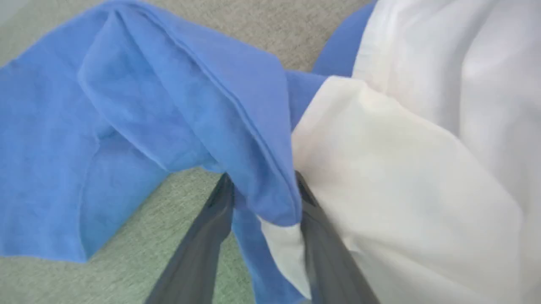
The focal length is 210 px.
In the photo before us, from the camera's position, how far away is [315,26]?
0.113 m

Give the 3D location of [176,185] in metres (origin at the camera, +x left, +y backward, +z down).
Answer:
(0.045, -0.102, 0.019)

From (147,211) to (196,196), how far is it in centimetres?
2.6

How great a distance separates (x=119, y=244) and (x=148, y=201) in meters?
0.025

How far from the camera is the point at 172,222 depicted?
99mm

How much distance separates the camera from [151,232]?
0.326 ft

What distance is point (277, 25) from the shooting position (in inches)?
4.54

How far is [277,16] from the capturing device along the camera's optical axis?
11.7 cm

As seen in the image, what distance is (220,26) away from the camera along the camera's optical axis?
0.119 meters

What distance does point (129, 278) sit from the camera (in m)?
0.096

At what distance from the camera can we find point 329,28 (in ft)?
0.368

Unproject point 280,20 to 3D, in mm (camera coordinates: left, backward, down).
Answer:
(-7, -116, -72)

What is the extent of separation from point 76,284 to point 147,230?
0.047 m
